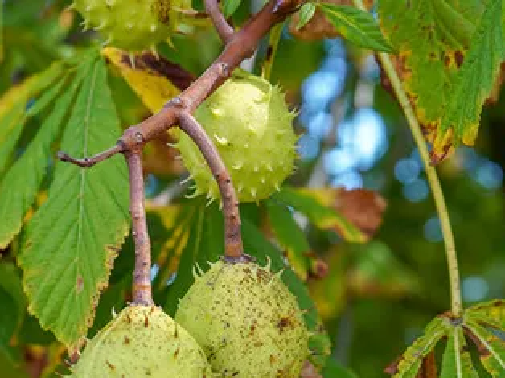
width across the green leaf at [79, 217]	1.2 inches.
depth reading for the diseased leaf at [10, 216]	20.8 inches.
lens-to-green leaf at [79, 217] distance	20.0 inches.
